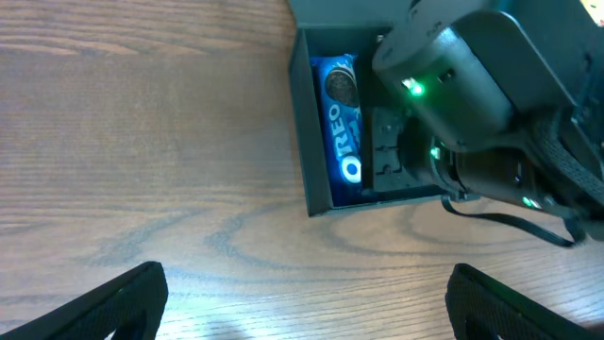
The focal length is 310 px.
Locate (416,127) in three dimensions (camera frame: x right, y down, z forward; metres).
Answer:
(0.076, -0.030, 0.209)

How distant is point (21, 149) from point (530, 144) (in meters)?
0.414

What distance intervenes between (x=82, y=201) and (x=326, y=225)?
250mm

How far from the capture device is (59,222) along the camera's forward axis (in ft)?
0.967

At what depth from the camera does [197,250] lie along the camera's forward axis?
0.312m

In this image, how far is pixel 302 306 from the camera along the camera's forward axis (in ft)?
1.044

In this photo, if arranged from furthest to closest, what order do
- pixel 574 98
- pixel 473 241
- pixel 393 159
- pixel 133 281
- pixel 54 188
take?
pixel 473 241, pixel 54 188, pixel 393 159, pixel 574 98, pixel 133 281

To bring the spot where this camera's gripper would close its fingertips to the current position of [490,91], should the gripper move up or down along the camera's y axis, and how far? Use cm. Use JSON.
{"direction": "up", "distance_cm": 6.4}

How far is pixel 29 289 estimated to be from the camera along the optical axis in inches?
11.00

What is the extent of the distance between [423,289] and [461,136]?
269 millimetres

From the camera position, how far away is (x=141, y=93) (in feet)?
1.098

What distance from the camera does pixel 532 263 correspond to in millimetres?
376

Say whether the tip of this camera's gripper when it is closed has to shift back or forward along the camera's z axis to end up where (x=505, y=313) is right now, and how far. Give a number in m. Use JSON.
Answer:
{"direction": "back", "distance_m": 0.027}

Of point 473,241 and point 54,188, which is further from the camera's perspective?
point 473,241

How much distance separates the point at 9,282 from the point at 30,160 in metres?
0.115

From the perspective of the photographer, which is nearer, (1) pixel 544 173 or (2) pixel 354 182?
(1) pixel 544 173

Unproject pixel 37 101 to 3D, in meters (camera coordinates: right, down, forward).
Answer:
(-0.277, -0.071, 0.314)

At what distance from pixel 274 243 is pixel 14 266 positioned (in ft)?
0.789

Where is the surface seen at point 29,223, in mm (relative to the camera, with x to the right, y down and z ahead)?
(-263, 51, 290)

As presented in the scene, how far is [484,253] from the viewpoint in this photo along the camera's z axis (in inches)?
14.45

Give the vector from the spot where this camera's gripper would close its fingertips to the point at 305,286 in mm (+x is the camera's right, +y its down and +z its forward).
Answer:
(1, 89, 228)

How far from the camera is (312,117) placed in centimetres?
30.1

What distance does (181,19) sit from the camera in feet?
1.185

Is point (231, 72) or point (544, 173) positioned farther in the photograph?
point (231, 72)

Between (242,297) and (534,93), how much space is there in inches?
11.54

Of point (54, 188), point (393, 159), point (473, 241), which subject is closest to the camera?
point (393, 159)

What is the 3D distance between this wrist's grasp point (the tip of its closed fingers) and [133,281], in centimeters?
4.7
